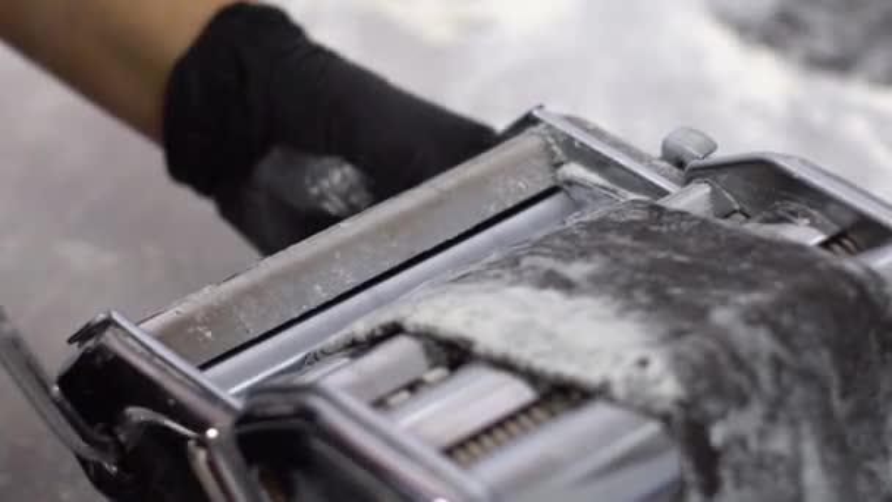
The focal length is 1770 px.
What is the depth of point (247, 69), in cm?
81.0
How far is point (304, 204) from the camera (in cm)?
76.4
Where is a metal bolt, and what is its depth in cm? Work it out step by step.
Position in the image: (687, 147)
Endpoints: (662, 150), (716, 143)
Apparent size = sqrt((716 - 662)^2 + (150 - 143)^2) = 54 px
Physical size ≈ 1.9 cm
Distance = focal length * physical size / apparent size = 1770 * 1.9 / 54 = 62.3 cm
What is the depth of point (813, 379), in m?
0.493
